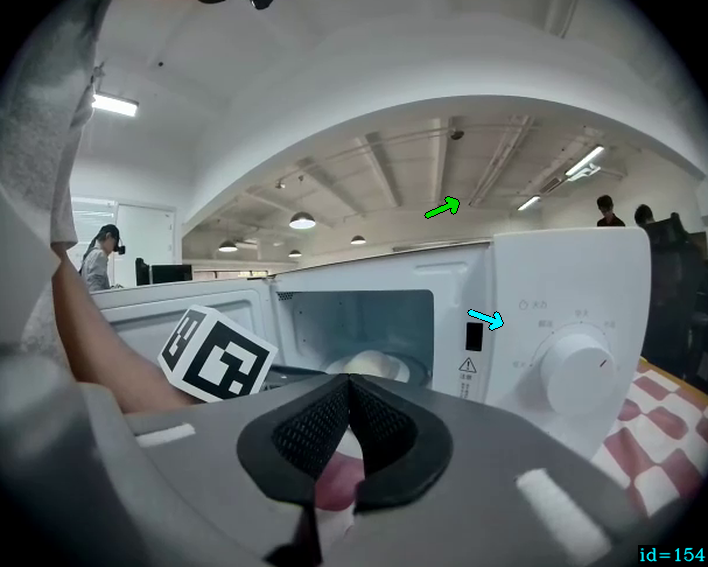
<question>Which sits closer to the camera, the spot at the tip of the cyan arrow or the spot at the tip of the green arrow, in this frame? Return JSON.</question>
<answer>{"value": "spot at the tip of the cyan arrow"}</answer>
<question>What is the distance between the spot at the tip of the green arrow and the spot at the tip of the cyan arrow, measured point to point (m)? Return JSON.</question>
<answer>{"value_m": 6.009}</answer>
